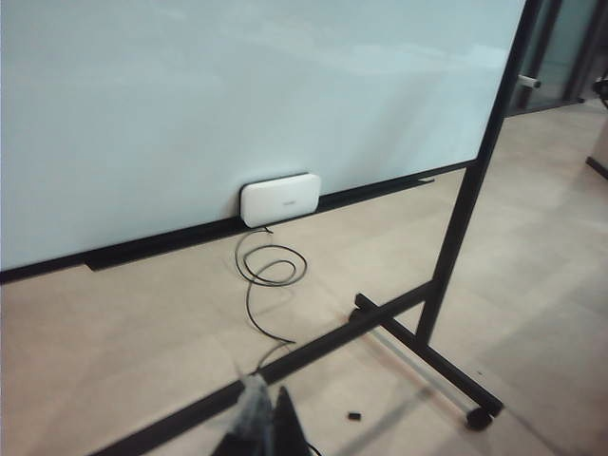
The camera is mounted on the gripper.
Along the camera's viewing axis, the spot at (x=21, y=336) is 1.28 m out.
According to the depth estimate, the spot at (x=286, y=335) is 1.38 m from the camera.
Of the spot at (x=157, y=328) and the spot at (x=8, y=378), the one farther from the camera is the spot at (x=157, y=328).
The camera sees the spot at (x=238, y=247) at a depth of 1.81 m.
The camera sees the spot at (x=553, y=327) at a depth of 1.53 m.
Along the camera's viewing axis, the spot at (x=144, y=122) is 0.47 m out.
